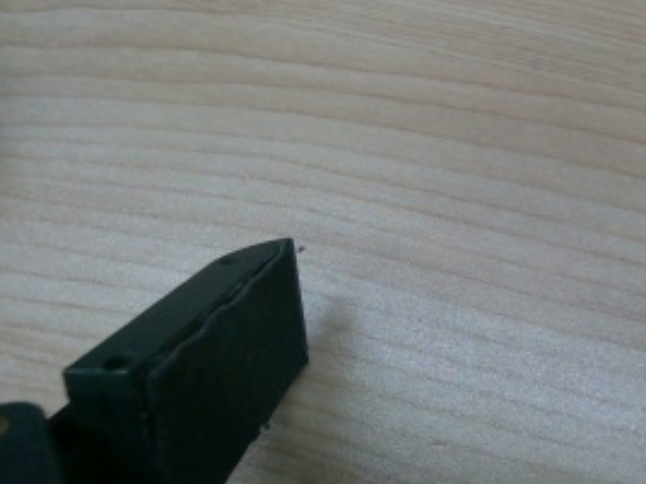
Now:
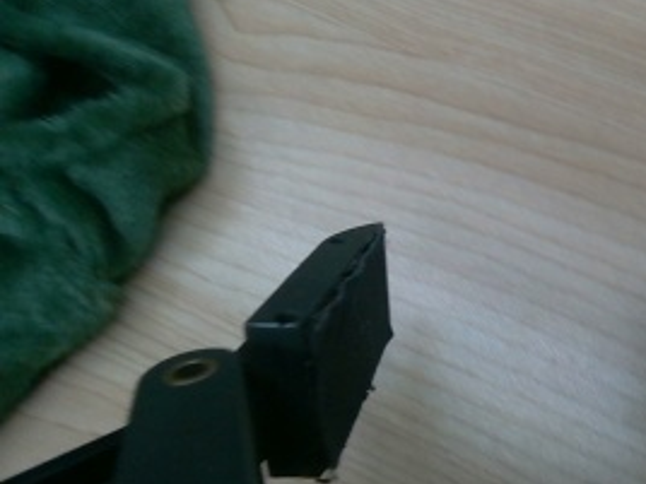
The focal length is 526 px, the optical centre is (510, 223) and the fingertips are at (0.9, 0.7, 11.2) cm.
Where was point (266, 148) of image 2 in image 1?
[38, 131]
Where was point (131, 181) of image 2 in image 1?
out of view
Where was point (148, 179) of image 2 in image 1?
out of view
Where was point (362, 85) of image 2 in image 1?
[157, 50]
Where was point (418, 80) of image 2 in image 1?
[223, 37]
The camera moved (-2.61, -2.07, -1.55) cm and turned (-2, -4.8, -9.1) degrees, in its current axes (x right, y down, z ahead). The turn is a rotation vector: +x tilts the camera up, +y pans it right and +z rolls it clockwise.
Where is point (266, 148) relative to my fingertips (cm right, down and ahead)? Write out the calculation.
Same point in image 1: (38, 131)
Lens distortion: small
Without the rotation = (38, 131) rotated by (2, 4.8, 9.1) degrees = (129, 53)
Shift in x = 129 - 266 = -137 px
Pixels from centre = 129 - 510 = -381 px
Depth = (focal length * move right - pixels from centre * move ahead) / shift = (526 * (-2.61) - (-381) * (-1.55)) / (-137) = (-1372.86 - 590.55) / (-137) = -1963.41 / (-137) = 14.3 cm
Right of the camera = (x - centre x) * depth / focal length = (266 - 510) * 14.3 / 526 = -6.6 cm
Down from the camera = (y - centre y) * depth / focal length = (148 - 223) * 14.3 / 526 = -2.0 cm
Offset = (right, down, depth) - fingertips = (-6.6, -2.0, 14.3) - (0.9, 0.7, 11.2) = (-7.5, -2.7, 3.1) cm
Is that point where the fingertips would close? no
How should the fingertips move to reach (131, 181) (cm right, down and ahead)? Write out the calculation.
Same point in image 1: out of view, so can't triangulate
Depth: about 12.1 cm
Right of the camera = (x - centre x) * depth / focal length = (131 - 510) * 12.1 / 526 = -8.7 cm
Down from the camera = (y - centre y) * depth / focal length = (181 - 223) * 12.1 / 526 = -1.0 cm
Offset = (right, down, depth) - fingertips = (-8.7, -1.0, 12.1) - (0.9, 0.7, 11.2) = (-9.6, -1.7, 0.9) cm
Is that point where the fingertips would close? no
